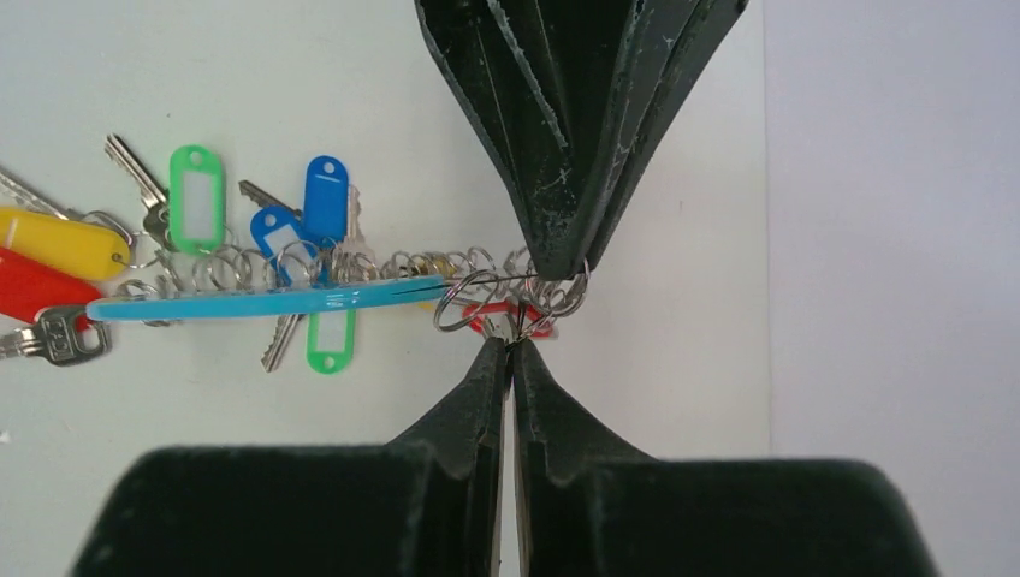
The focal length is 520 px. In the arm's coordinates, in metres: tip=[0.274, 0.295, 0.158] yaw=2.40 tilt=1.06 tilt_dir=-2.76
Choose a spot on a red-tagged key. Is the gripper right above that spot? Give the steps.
Red-tagged key: pixel (36, 287)
Spot straight below the gripper: (329, 326)
Gap right in the picture ≈ -0.115 m
Gap up in the picture ≈ 0.018 m
Picture right, in the arm's axes = (cos(yaw), sin(yaw)) = (cos(2.40), sin(2.40)) = (-0.737, 0.675)
Picture up, in the arm's axes = (-sin(yaw), cos(yaw)) = (-0.675, -0.737)
Move = gap right · picture right + gap up · picture up = -0.115 · (-0.737, 0.675) + 0.018 · (-0.675, -0.737) = (0.073, -0.091) m
New position = tip + move = (0.274, 0.295) + (0.073, -0.091) = (0.347, 0.204) m
Distance to move = √(0.073² + (-0.091)²) = 0.117 m
Lined up (within 0.02 m)? 0.117 ≥ 0.02, so no
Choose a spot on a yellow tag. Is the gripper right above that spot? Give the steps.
Yellow tag: pixel (76, 247)
Spot straight below the gripper: (329, 326)
Gap right in the picture ≈ -0.103 m
Gap up in the picture ≈ 0.036 m
Picture right, in the arm's axes = (cos(yaw), sin(yaw)) = (cos(2.40), sin(2.40)) = (-0.737, 0.675)
Picture up, in the arm's axes = (-sin(yaw), cos(yaw)) = (-0.675, -0.737)
Move = gap right · picture right + gap up · picture up = -0.103 · (-0.737, 0.675) + 0.036 · (-0.675, -0.737) = (0.052, -0.096) m
New position = tip + move = (0.274, 0.295) + (0.052, -0.096) = (0.326, 0.199) m
Distance to move = √(0.052² + (-0.096)²) = 0.109 m
Lined up (within 0.02 m)? 0.109 ≥ 0.02, so no
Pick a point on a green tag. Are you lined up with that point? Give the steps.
Green tag: pixel (196, 168)
Spot straight below the gripper: (329, 326)
Gap right in the picture ≈ -0.061 m
Gap up in the picture ≈ 0.074 m
Picture right, in the arm's axes = (cos(yaw), sin(yaw)) = (cos(2.40), sin(2.40)) = (-0.737, 0.675)
Picture up, in the arm's axes = (-sin(yaw), cos(yaw)) = (-0.675, -0.737)
Move = gap right · picture right + gap up · picture up = -0.061 · (-0.737, 0.675) + 0.074 · (-0.675, -0.737) = (-0.005, -0.096) m
New position = tip + move = (0.274, 0.295) + (-0.005, -0.096) = (0.269, 0.199) m
Distance to move = √((-0.005)² + (-0.096)²) = 0.096 m
Lined up (within 0.02 m)? 0.096 ≥ 0.02, so no
